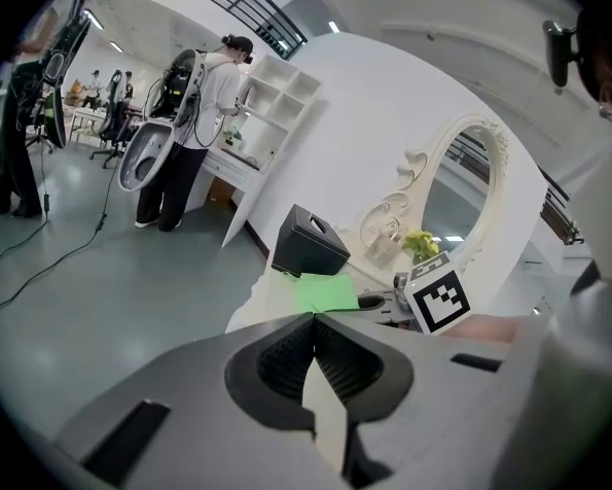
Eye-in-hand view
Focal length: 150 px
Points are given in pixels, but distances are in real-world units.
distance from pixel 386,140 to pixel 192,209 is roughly 83.0 inches
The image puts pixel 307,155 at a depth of 57.7 inches.
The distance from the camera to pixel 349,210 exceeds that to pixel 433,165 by 37.6 inches.
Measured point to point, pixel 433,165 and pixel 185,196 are 59.7 inches apart.
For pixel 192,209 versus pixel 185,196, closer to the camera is pixel 185,196.
